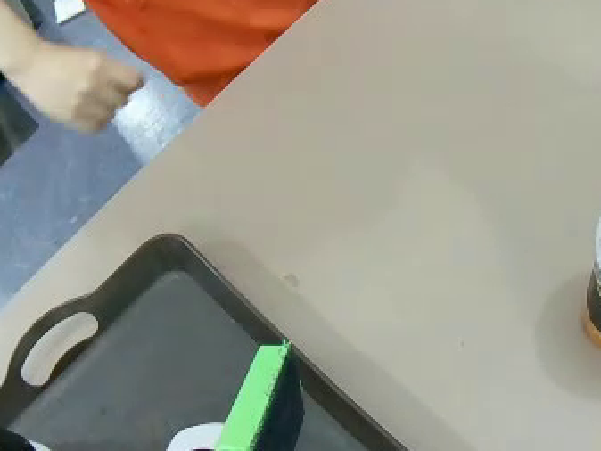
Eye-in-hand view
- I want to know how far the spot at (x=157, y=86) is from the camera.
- approximately 71.2 inches
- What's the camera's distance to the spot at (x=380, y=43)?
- approximately 22.9 inches
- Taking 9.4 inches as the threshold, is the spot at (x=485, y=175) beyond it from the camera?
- yep
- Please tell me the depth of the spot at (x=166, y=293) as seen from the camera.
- approximately 20.9 inches
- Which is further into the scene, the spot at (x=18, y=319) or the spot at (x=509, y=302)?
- the spot at (x=18, y=319)
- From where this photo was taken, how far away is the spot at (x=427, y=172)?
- approximately 20.4 inches
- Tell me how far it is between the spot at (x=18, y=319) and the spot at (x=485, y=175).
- approximately 16.9 inches
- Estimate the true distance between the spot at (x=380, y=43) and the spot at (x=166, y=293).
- approximately 11.7 inches
